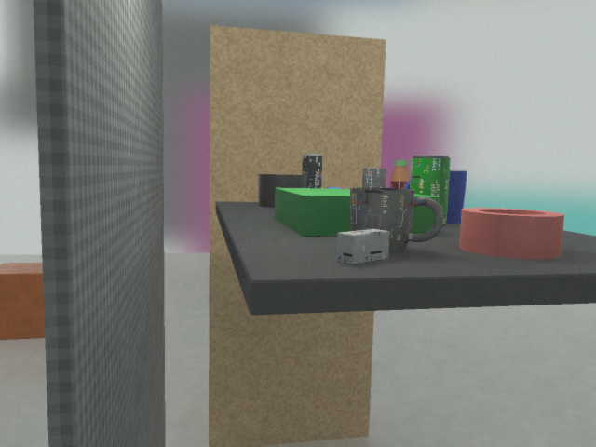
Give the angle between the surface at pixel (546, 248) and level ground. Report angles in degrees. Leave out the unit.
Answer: 90
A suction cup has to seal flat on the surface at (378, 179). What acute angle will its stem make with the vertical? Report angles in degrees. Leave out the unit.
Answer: 90
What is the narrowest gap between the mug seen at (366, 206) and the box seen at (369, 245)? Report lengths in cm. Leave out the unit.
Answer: 1.1
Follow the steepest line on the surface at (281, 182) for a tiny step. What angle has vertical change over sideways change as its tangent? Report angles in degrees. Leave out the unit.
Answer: 90
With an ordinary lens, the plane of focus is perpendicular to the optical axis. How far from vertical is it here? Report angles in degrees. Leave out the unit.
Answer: 6
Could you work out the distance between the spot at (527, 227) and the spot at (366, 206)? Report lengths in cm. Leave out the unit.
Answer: 18.0
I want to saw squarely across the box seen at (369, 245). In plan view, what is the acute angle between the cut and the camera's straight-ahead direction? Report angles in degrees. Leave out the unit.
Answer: 41
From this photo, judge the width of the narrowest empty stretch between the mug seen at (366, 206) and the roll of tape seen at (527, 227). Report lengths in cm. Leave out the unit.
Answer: 4.8
